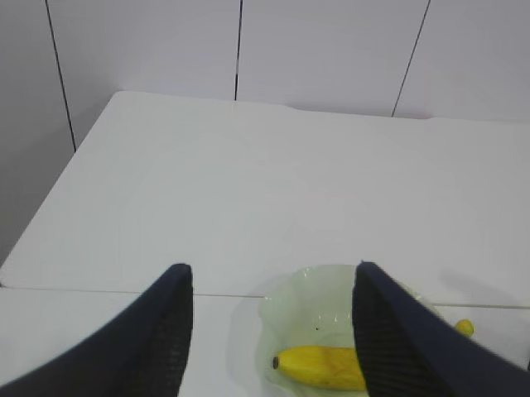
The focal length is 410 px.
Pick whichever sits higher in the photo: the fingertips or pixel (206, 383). the fingertips
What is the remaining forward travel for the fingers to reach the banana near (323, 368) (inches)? 8.3
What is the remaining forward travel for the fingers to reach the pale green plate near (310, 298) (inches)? 11.8
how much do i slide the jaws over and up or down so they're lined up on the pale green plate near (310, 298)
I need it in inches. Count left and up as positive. -1.9, -8.9
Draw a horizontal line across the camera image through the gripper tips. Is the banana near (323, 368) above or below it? below
